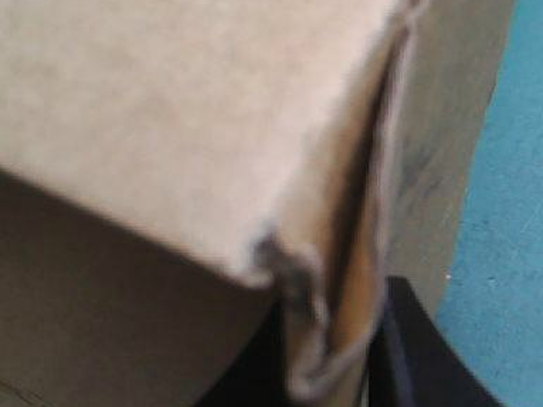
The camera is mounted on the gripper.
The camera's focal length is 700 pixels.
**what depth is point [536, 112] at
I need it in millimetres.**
311 millimetres

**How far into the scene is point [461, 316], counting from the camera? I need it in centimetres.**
27.1 centimetres

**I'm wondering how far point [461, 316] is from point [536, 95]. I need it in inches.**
4.5 inches

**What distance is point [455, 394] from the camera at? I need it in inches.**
3.3 inches

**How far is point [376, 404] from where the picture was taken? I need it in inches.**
3.8 inches

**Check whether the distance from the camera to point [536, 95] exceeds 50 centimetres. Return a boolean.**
false

